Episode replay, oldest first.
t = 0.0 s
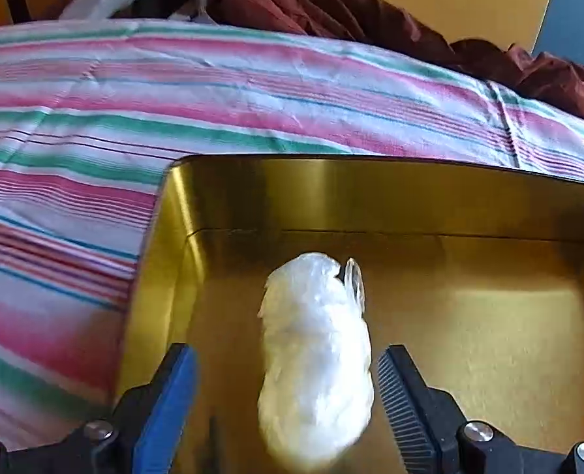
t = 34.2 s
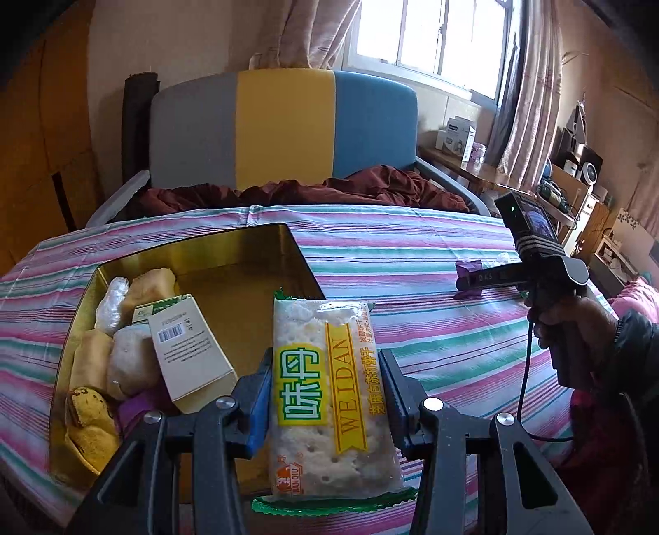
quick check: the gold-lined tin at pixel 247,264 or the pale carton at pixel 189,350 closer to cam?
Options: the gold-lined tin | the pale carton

the pale carton

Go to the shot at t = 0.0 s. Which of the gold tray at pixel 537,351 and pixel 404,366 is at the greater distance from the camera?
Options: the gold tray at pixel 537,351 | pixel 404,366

the gold tray at pixel 537,351

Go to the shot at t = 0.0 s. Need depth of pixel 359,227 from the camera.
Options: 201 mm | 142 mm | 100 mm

201 mm

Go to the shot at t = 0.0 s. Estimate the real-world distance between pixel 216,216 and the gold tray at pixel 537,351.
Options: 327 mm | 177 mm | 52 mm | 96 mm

177 mm

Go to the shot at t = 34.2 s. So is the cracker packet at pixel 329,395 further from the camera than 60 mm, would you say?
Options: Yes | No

Yes

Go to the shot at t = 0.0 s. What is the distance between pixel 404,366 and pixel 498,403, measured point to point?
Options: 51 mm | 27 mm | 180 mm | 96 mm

96 mm

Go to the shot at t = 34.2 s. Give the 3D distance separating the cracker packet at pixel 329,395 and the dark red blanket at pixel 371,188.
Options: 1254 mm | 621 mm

621 mm

